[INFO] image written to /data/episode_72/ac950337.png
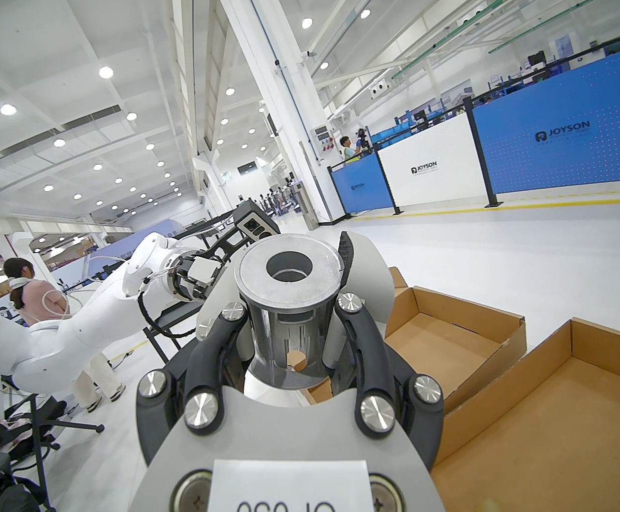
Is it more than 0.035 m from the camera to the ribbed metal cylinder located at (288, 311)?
yes
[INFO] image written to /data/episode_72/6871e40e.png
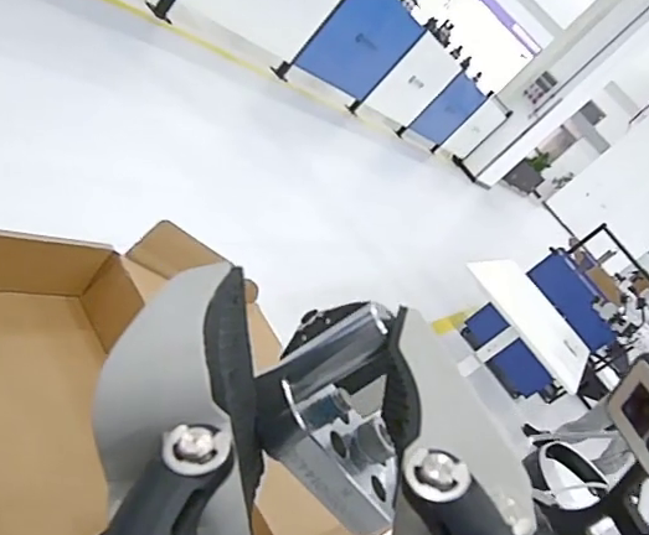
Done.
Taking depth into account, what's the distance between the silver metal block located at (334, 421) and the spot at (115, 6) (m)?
3.63
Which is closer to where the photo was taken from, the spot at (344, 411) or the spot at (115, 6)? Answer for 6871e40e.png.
spot at (344, 411)
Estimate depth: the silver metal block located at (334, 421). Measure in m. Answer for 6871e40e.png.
0.13
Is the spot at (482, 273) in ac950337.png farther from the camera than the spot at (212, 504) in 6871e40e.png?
yes
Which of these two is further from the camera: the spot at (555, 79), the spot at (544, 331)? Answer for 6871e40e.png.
spot at (555, 79)
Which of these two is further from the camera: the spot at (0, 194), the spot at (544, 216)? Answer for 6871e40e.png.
spot at (544, 216)
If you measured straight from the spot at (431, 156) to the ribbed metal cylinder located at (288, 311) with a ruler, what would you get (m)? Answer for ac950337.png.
3.42
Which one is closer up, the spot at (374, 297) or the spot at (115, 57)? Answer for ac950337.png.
spot at (374, 297)
